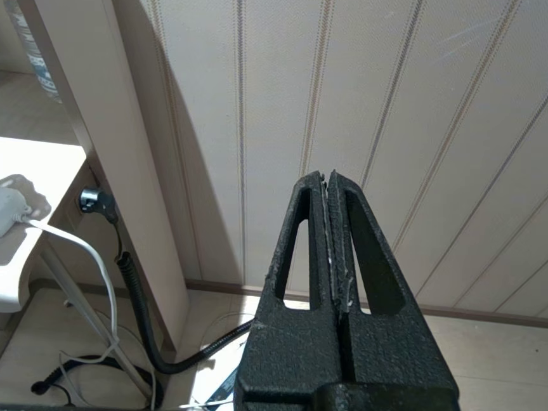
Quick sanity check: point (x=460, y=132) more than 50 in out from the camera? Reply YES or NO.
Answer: NO.
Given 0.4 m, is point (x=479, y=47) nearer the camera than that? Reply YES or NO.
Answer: NO.
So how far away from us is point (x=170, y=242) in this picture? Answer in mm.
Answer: About 1086 mm.
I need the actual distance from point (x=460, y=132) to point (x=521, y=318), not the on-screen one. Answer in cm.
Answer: About 72.0 cm.
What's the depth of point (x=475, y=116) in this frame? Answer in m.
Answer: About 0.655 m.
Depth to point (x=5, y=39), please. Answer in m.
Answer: About 0.682 m.
